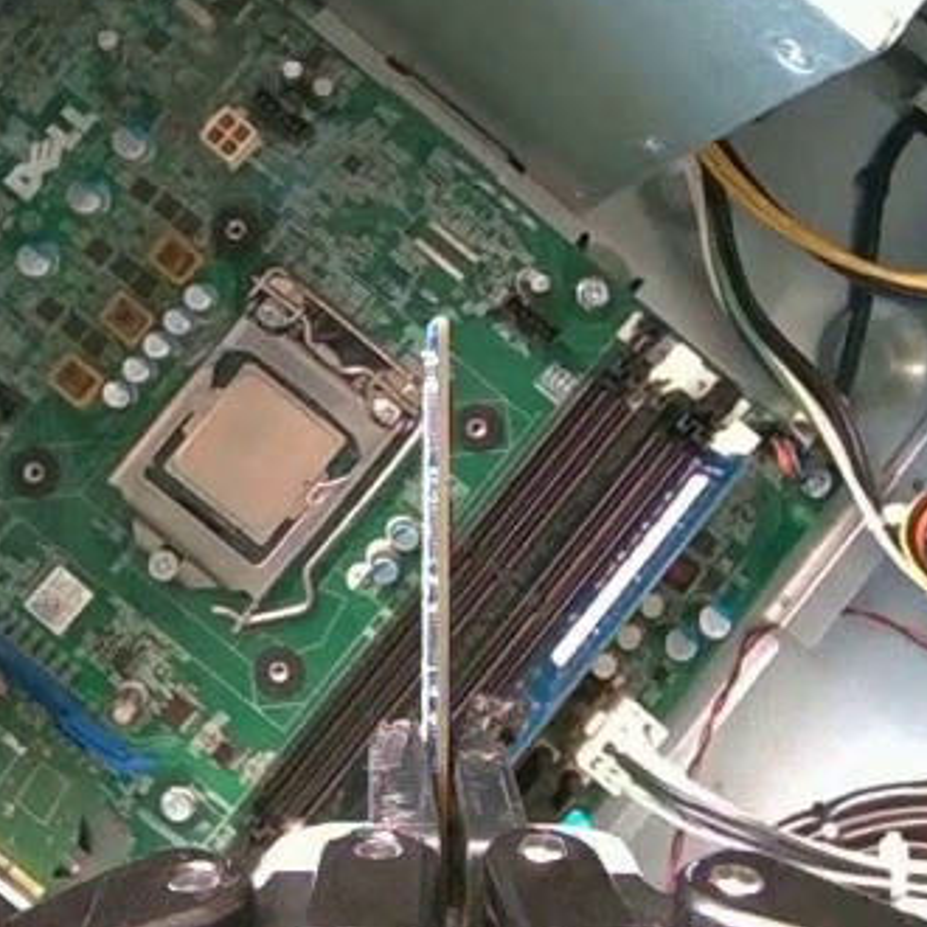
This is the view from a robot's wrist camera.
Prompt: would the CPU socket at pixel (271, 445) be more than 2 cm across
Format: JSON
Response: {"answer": true}

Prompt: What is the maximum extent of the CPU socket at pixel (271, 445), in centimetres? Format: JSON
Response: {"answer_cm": 6.7}

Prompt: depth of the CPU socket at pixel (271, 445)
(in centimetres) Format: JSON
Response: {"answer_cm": 26.3}

